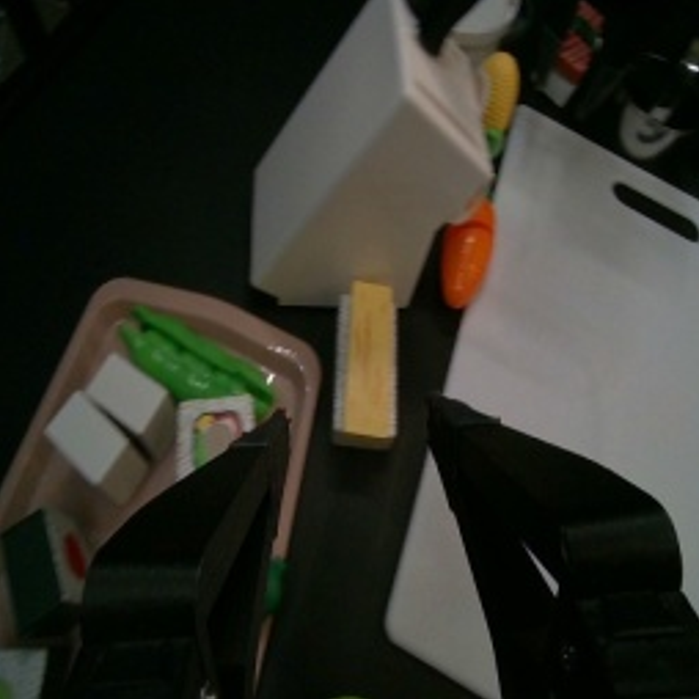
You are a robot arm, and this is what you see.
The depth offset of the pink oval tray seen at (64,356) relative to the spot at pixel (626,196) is -13.8 cm.
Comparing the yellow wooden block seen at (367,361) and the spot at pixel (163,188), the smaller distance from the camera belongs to the yellow wooden block seen at (367,361).
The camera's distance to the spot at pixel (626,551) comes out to 7.1 cm.
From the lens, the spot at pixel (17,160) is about 32.2 cm away.
